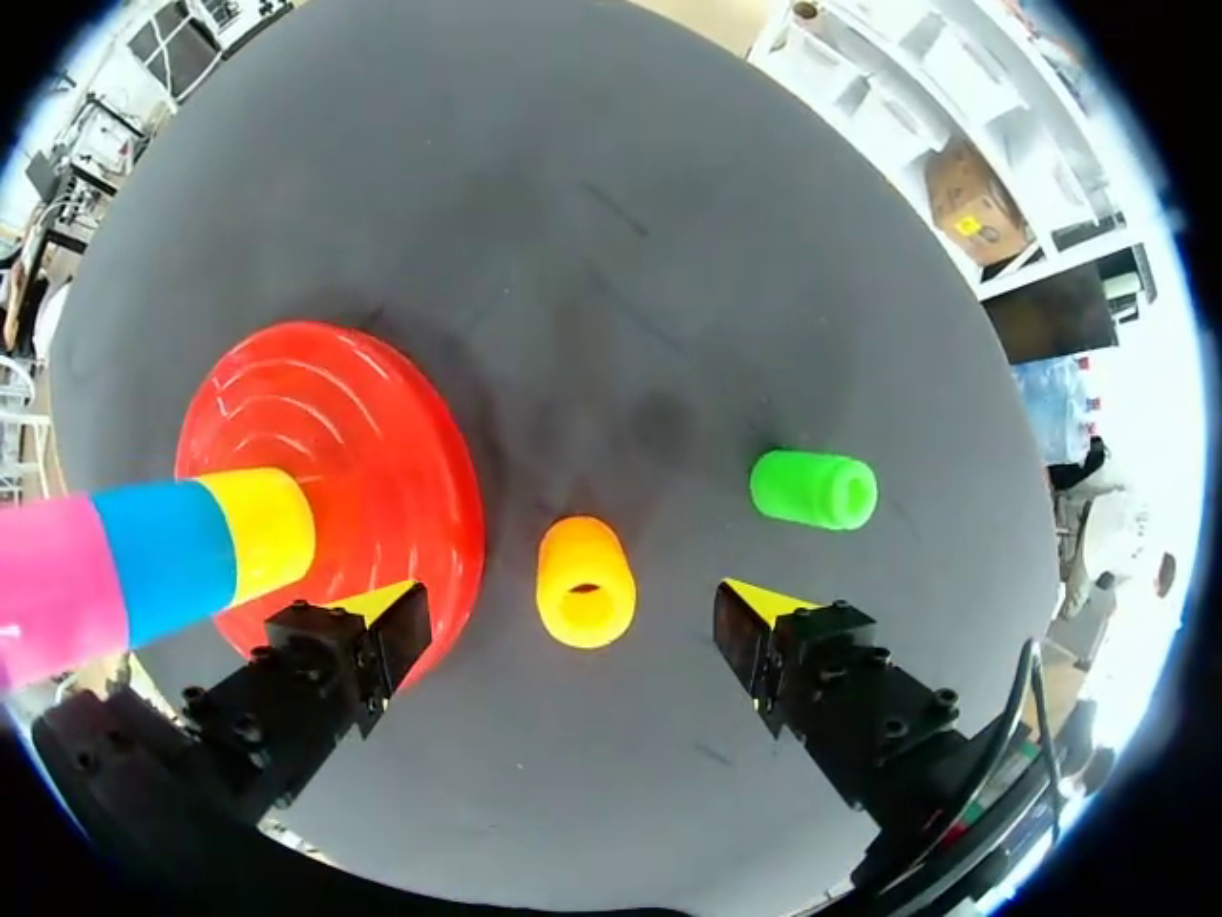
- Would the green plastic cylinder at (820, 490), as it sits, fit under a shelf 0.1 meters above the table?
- yes
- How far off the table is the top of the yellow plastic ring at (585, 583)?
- 0.053 meters
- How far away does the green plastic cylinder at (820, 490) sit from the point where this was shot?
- 0.110 meters
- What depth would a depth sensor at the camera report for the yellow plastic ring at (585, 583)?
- 0.107 meters
